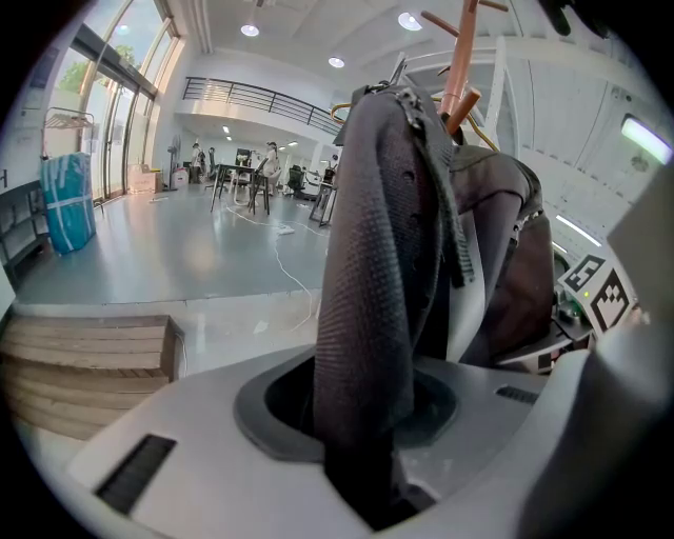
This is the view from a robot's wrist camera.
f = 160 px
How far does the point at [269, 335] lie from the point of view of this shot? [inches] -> 38.2
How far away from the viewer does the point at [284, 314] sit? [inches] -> 41.1
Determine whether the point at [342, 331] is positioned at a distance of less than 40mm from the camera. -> no
